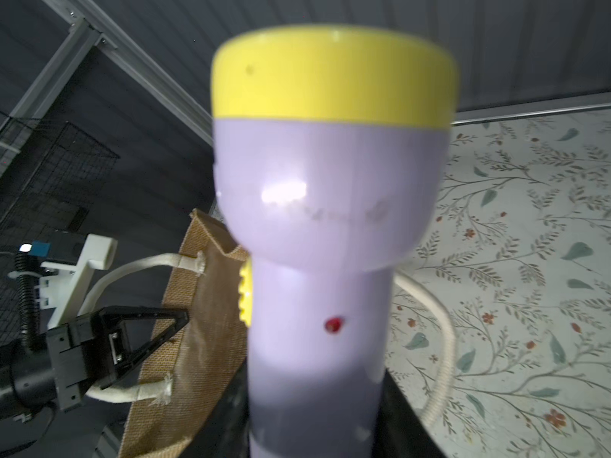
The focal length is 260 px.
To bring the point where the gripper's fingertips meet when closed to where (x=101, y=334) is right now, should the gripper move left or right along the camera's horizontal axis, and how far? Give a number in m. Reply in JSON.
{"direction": "left", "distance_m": 0.186}

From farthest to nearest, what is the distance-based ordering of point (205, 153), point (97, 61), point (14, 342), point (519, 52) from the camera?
point (205, 153) > point (97, 61) > point (519, 52) > point (14, 342)

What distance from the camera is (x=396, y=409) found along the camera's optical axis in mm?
67

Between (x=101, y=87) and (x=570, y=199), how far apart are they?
870 millimetres

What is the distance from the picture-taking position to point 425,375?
1.121 feet

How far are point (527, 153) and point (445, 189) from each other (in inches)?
4.77

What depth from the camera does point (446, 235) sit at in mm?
392

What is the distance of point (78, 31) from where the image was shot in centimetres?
51.6

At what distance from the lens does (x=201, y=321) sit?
1.018 feet

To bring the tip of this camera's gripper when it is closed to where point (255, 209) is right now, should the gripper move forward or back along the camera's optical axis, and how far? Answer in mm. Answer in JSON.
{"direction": "back", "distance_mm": 42}

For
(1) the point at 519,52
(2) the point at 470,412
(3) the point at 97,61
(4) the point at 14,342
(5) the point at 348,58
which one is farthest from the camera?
(3) the point at 97,61

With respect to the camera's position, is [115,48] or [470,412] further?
[115,48]

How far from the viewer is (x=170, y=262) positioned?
11.79 inches

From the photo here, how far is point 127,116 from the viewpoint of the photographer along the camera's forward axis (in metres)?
0.615

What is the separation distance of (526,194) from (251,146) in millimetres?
451

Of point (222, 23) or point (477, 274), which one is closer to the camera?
point (477, 274)

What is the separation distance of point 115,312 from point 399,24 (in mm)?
492

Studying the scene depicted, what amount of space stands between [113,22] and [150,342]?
2.075 ft

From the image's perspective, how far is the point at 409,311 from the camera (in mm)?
380

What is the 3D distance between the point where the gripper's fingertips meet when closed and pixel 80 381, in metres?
0.235

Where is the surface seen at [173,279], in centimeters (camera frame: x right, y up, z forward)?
(-15.1, -5.4, 30.5)

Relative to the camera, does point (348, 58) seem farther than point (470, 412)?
No

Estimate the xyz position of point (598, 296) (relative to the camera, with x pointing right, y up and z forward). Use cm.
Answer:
(34.3, -7.4, 28.4)

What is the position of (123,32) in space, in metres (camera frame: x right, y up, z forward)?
(-0.388, 0.395, 0.565)

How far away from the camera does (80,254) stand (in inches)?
9.82

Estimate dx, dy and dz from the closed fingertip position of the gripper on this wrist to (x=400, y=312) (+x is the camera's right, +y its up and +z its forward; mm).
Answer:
(141, -69, 290)
